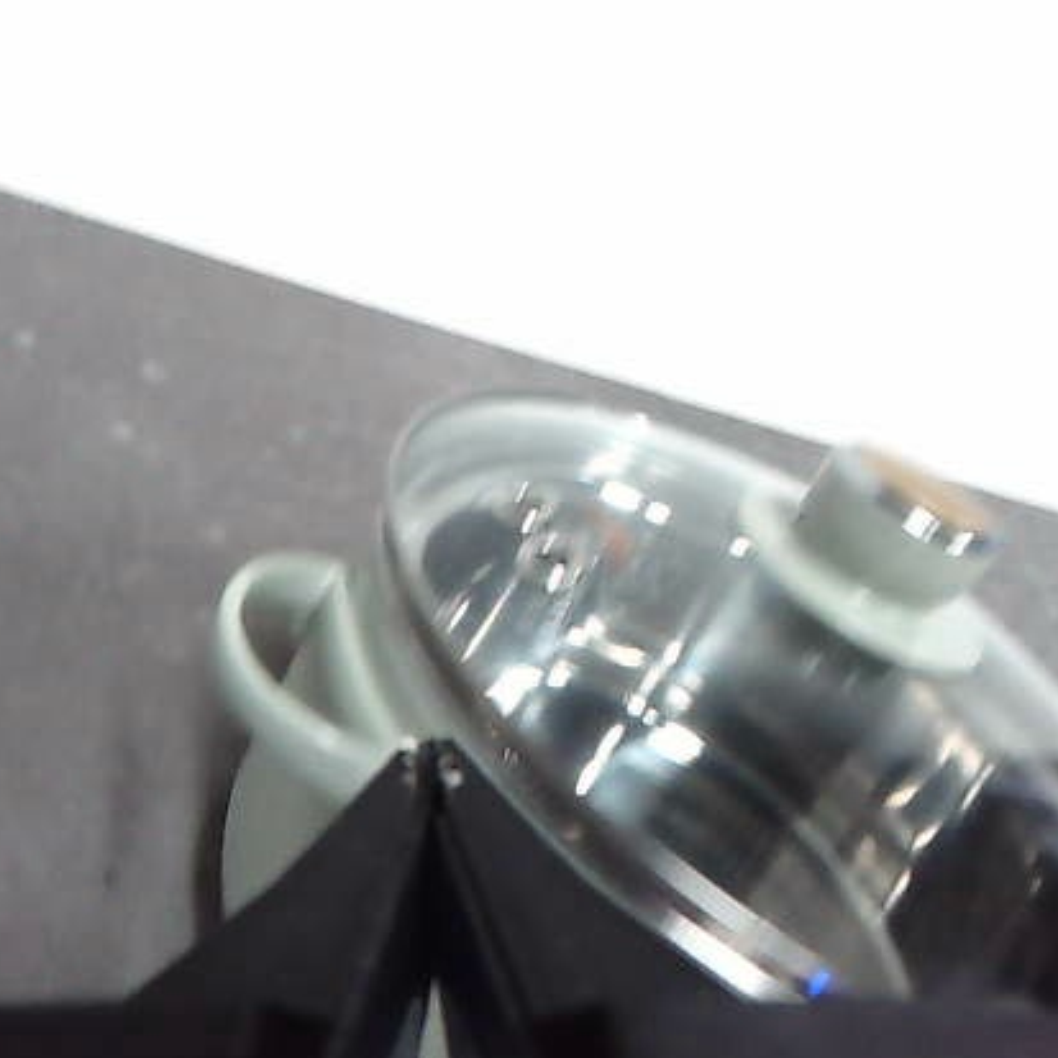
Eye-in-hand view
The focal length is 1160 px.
Where along the depth axis is the pot located at (277, 815), counting from the camera, in inches? No need to be exact. Don't use digits. twelve inches
Where along the depth axis is the knob located at (885, 541), counting from the camera, in inches? No need to be exact. Don't use digits. eleven inches
what's the real distance the knob located at (885, 541) to the pot located at (277, 815)
(in inches) No need to be exact. Don't use digits. six inches
Would the knob located at (885, 541) make it through a 4 inches-wide passage? yep
